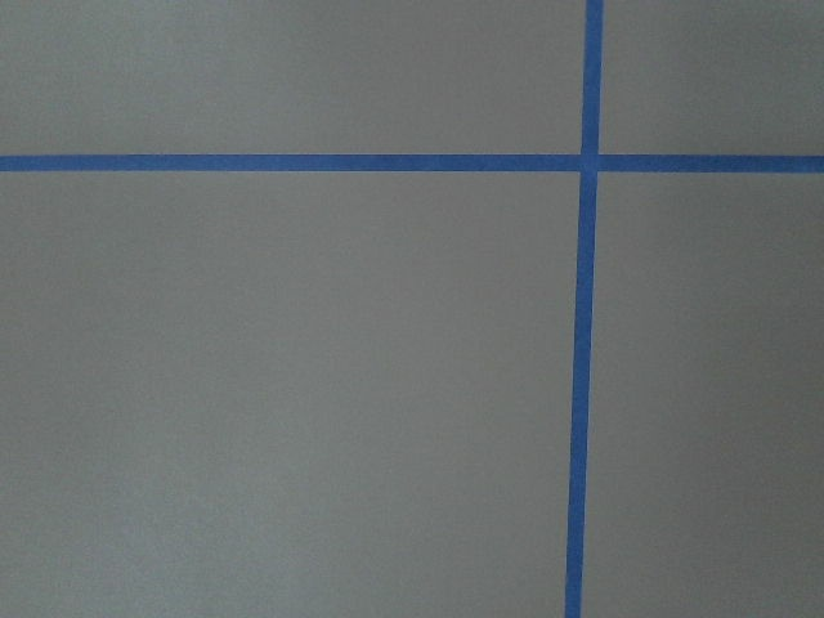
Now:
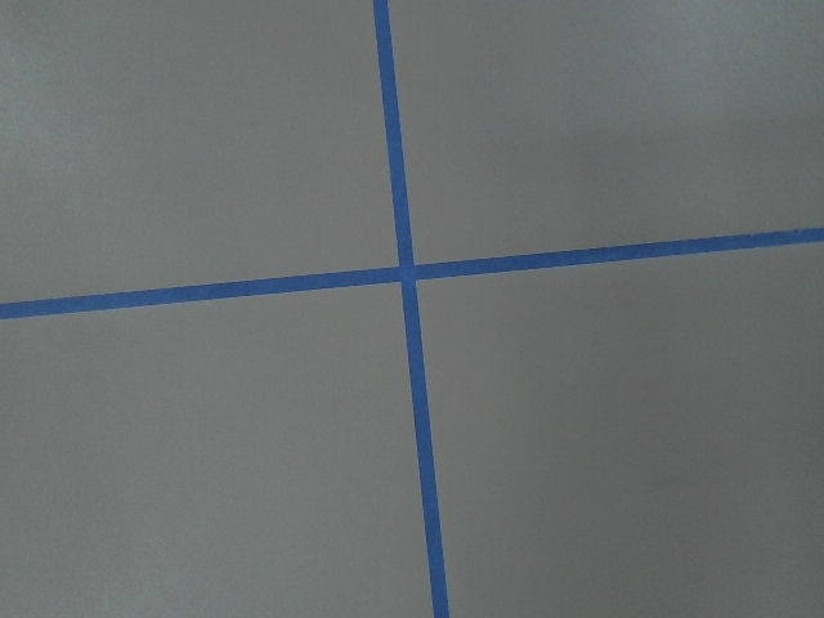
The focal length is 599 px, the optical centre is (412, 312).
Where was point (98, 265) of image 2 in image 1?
[262, 123]
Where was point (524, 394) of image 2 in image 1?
[702, 312]
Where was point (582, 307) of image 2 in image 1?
[787, 222]
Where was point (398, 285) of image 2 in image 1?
[577, 175]
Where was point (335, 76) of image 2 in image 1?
out of view
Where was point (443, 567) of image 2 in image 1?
[584, 481]
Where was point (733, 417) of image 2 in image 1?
out of view
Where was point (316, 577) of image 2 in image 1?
[450, 470]
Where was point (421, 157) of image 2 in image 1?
[623, 30]
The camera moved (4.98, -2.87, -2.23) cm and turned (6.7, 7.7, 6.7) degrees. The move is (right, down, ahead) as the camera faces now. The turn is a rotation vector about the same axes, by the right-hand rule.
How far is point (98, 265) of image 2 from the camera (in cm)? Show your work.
Same point in image 1: (262, 123)
Lens distortion: small
Without the rotation = (262, 123) rotated by (-6.7, -7.7, -6.7) degrees = (161, 214)
Parallax in x = 161 - 98 = 63 px
Pixels from centre = 161 - 412 = -251 px
Depth = (focal length · move right - pixels from centre · move ahead) / parallax = (599 · 4.98 - (-251) · (-2.23)) / 63 = (2983.02 - 559.73) / 63 = 2423.29 / 63 = 38.5 cm
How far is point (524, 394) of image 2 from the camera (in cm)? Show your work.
Same point in image 1: (702, 312)
Lens distortion: small
Without the rotation = (702, 312) rotated by (-6.7, -7.7, -6.7) degrees = (611, 353)
Parallax in x = 611 - 524 = 87 px
Pixels from centre = 611 - 412 = 199 px
Depth = (focal length · move right - pixels from centre · move ahead) / parallax = (599 · 4.98 - 199 · (-2.23)) / 87 = (2983.02 - (-443.77)) / 87 = 3426.79 / 87 = 39.4 cm
